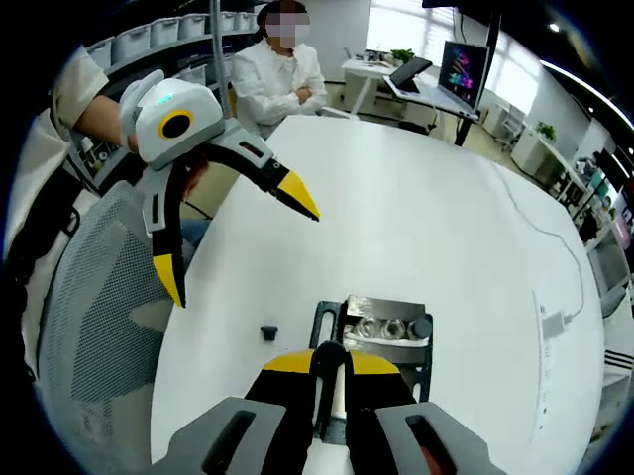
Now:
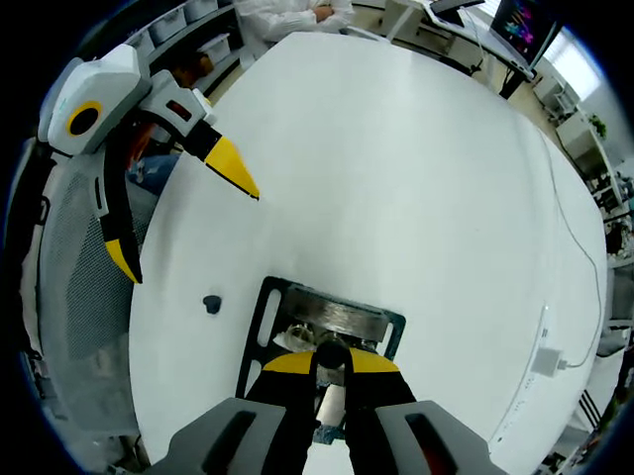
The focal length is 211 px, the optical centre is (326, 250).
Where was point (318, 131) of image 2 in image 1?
[333, 193]
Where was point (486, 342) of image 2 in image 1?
[499, 322]
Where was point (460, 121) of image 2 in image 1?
[429, 171]
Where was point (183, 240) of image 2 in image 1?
[230, 281]
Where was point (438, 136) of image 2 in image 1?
[417, 186]
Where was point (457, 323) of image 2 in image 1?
[470, 310]
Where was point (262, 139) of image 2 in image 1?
hidden
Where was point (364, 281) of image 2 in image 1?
[394, 292]
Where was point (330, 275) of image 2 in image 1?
[369, 292]
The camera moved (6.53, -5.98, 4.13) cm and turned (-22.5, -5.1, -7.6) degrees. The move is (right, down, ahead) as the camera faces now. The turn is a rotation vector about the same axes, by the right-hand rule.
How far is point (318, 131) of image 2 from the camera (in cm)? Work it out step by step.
In image 1: (333, 193)
Lens distortion: too large to triangulate
Depth by eye: about 21.6 cm
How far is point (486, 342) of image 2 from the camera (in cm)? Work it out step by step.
In image 1: (499, 322)
Lens distortion: too large to triangulate
Depth by eye: about 17.9 cm
